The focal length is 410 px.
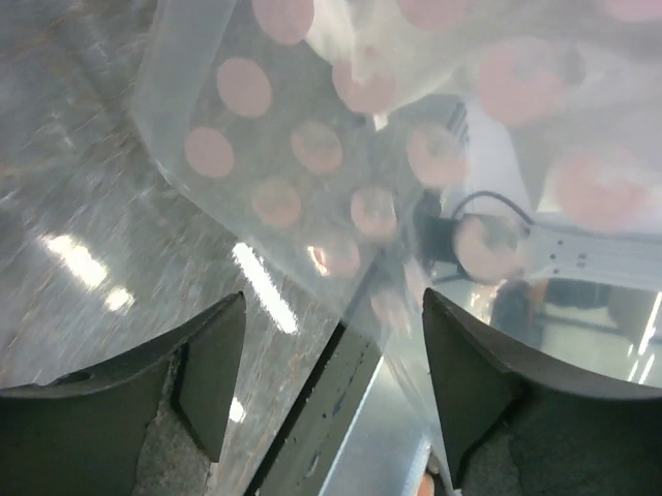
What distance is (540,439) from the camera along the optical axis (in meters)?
0.062

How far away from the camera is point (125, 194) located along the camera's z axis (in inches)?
8.22

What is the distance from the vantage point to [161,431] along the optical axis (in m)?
0.077

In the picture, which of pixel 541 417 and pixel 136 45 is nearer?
pixel 541 417

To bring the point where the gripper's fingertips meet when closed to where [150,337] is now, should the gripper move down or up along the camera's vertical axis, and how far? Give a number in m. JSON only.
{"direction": "down", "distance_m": 0.032}

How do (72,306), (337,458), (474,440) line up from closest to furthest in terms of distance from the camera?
(474,440) < (72,306) < (337,458)

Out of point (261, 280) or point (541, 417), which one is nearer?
point (541, 417)

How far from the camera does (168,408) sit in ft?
0.264

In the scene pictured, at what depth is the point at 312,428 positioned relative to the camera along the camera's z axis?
0.414m

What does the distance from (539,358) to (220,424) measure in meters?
0.087

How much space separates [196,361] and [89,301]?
138mm

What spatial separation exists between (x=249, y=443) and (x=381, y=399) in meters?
0.281

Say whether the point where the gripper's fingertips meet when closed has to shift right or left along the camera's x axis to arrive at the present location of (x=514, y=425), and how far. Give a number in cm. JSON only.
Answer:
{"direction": "right", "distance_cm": 3.3}

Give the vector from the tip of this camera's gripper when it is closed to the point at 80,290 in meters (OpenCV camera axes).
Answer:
(-0.123, 0.001, 0.046)

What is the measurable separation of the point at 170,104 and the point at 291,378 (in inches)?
9.88

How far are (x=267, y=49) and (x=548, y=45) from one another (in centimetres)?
20.8

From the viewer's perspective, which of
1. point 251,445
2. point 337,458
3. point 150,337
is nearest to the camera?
point 150,337

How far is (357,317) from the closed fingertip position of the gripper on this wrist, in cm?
32.2

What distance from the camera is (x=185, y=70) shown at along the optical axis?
0.228 m

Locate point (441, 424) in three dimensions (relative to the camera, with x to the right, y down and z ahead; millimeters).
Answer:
(31, 53, 121)

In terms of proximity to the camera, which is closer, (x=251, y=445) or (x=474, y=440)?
(x=474, y=440)

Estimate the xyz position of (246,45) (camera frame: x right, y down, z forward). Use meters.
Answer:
(-0.059, -0.134, 0.264)

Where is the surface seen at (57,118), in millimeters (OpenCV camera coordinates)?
(-123, -58, 177)

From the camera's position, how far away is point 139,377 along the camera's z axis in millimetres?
73

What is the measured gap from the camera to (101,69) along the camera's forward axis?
19.0cm

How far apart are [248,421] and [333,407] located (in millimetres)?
143

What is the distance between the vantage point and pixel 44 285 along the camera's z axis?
0.182m
